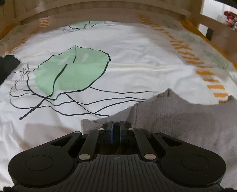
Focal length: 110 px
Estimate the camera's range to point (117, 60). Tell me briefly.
I'd estimate 28.4 centimeters.

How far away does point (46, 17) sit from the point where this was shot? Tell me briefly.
Looks like 62.7 centimeters.

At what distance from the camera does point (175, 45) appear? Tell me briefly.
39.5 centimeters, roughly.

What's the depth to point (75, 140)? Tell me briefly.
Estimated at 7.7 centimeters.

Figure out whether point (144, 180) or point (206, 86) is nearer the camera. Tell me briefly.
Point (144, 180) is closer to the camera.

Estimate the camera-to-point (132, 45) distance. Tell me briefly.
It's about 35.4 centimeters away.

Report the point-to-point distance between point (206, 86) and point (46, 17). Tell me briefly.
Roughly 116.2 centimeters.

